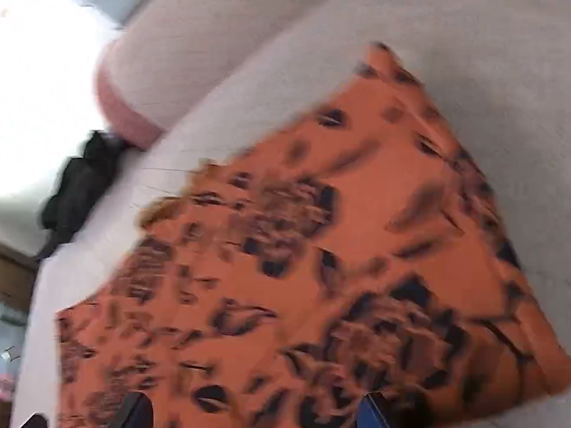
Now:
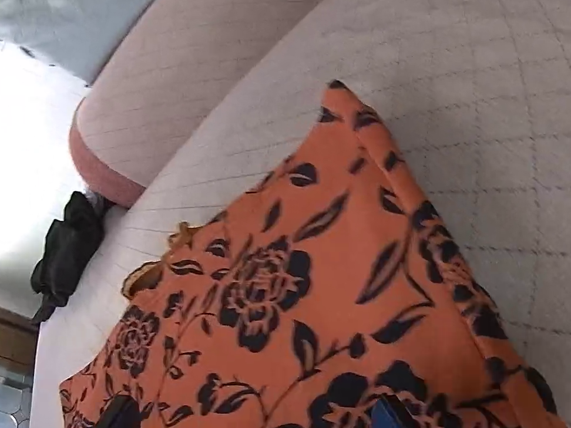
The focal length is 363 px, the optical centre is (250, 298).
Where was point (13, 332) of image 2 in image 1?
[13, 268]
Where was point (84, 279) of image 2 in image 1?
[90, 218]
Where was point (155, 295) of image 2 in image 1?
[172, 225]
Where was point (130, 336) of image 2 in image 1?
[141, 265]
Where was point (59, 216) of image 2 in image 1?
[74, 156]
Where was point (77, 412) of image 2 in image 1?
[76, 341]
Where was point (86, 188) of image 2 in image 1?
[105, 128]
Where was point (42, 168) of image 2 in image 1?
[62, 106]
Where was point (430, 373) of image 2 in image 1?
[453, 298]
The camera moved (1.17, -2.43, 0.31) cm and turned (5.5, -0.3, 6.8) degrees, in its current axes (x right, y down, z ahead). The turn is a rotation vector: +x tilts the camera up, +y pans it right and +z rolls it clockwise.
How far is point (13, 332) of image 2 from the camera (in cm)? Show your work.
Match in image 1: (13, 268)
Lens distortion: too large to triangulate
Depth by eye ≈ 119.3 cm
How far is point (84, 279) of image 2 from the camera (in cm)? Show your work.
Match in image 1: (90, 218)
Lens distortion: too large to triangulate
Depth by eye ≈ 69.9 cm
